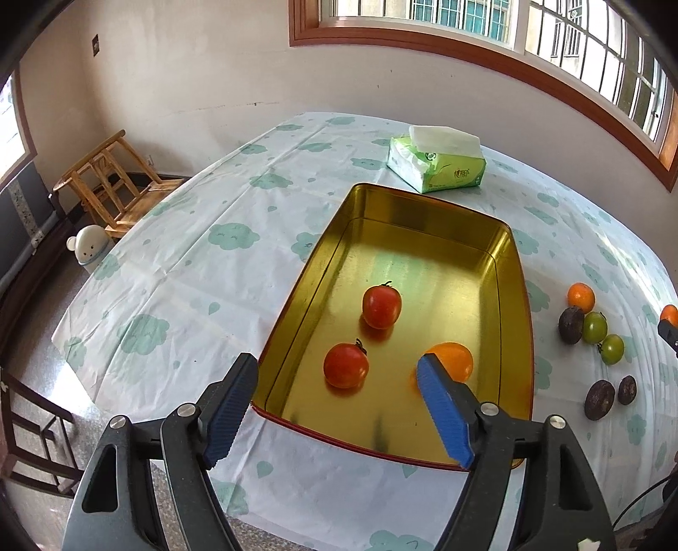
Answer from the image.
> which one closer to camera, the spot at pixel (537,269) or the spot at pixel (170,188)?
the spot at pixel (537,269)
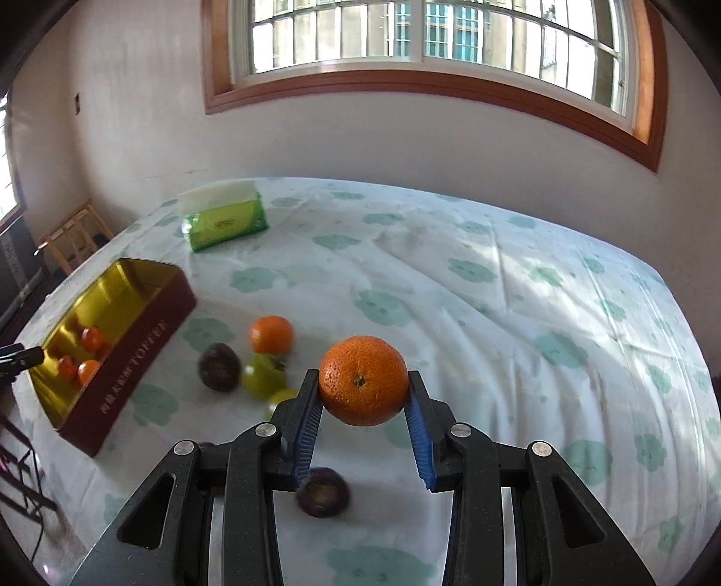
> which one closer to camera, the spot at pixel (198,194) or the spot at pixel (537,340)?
the spot at pixel (537,340)
